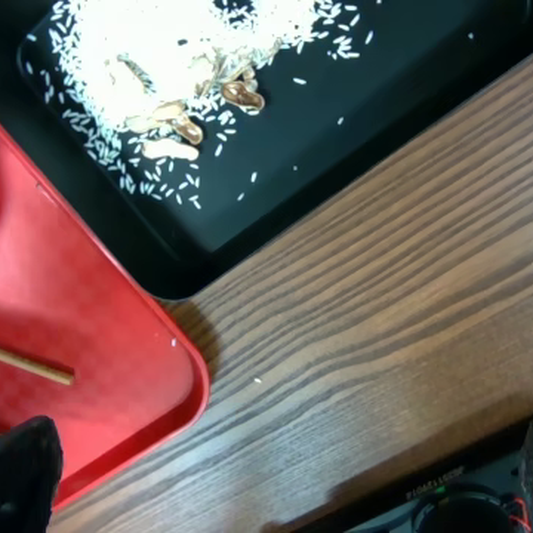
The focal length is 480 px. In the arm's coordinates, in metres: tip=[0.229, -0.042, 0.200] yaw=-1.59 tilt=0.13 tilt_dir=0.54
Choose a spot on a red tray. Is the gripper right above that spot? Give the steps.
Red tray: at (33, 293)
Where the gripper would land: (317, 215)
Error right in the image ≈ -0.195 m
Error up in the image ≈ -0.059 m
Image right, in the arm's axes = (cos(yaw), sin(yaw)) = (cos(-1.59), sin(-1.59)) = (-0.019, -1.000)
Image up, in the arm's axes = (-sin(yaw), cos(yaw)) = (1.000, -0.019)
Move = error right × image right + error up × image up = -0.195 × (-0.019, -1.000) + (-0.059) × (1.000, -0.019) = (-0.055, 0.196) m
New position = tip + move = (0.229, -0.042) + (-0.055, 0.196) = (0.174, 0.154) m
Distance to move = √((-0.055)² + 0.196²) = 0.204 m
Lined up (within 0.02 m)? 0.204 ≥ 0.02, so no
